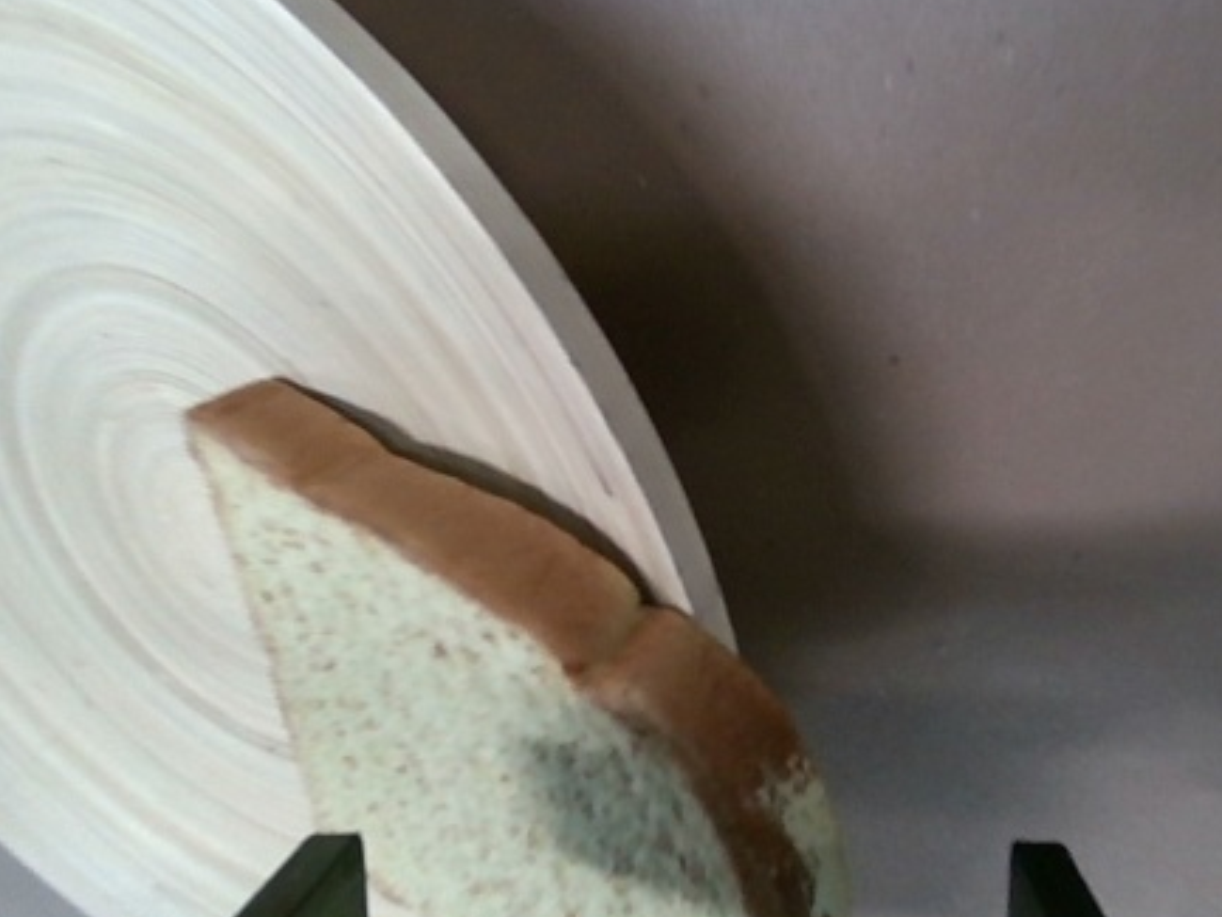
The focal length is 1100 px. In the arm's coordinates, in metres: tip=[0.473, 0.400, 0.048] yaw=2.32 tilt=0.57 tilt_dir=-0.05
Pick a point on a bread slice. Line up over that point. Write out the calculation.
Bread slice: at (571, 780)
Going straight down, the gripper lands at: (697, 864)
Offset right in the image ≈ -0.018 m
Offset up in the image ≈ 0.015 m
Image right, in the arm's axes = (cos(yaw), sin(yaw)) = (cos(2.32), sin(2.32)) = (-0.681, 0.732)
Image up, in the arm's axes = (-sin(yaw), cos(yaw)) = (-0.732, -0.681)
Move = offset right × image right + offset up × image up = -0.018 × (-0.681, 0.732) + 0.015 × (-0.732, -0.681) = (0.001, -0.023) m
Goal = tip + move = (0.473, 0.400) + (0.001, -0.023) = (0.474, 0.377) m
Length of the move = √(0.001² + (-0.023)²) = 0.023 m
Lined up before the move (within 0.02 m)? 0.023 ≥ 0.02, so no
